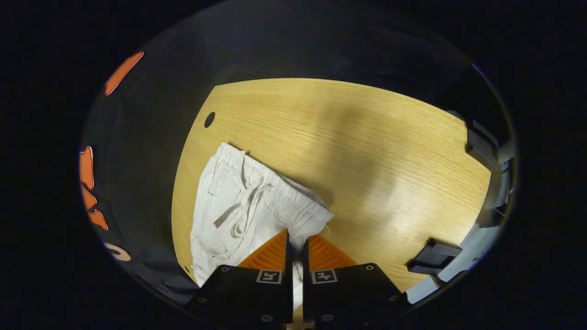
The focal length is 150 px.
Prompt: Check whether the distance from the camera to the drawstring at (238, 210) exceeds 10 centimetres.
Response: yes

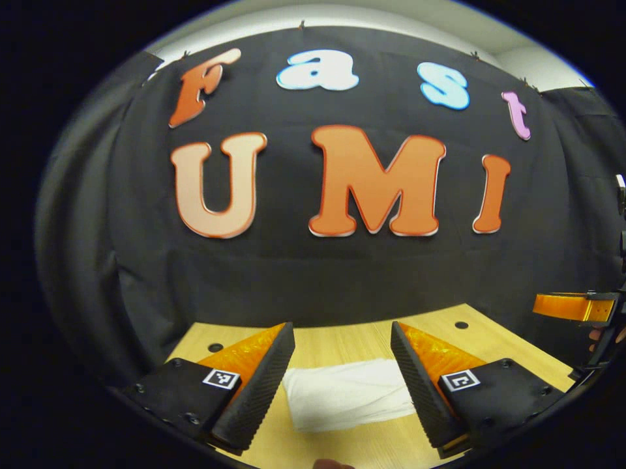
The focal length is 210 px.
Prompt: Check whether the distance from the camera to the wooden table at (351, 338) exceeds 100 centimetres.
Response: no

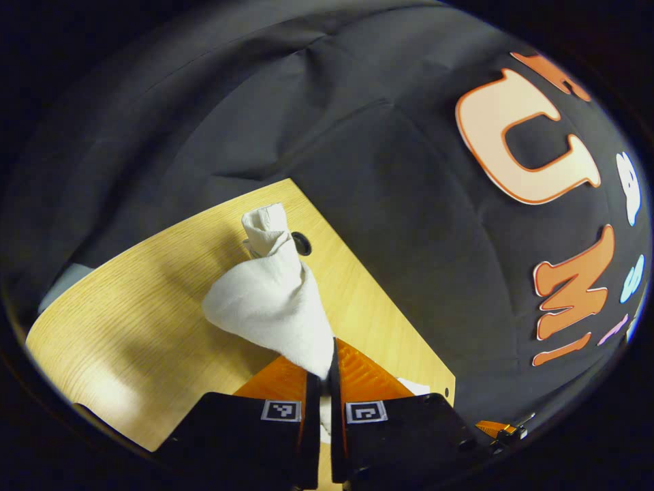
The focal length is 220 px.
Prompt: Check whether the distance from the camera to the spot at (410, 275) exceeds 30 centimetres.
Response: yes

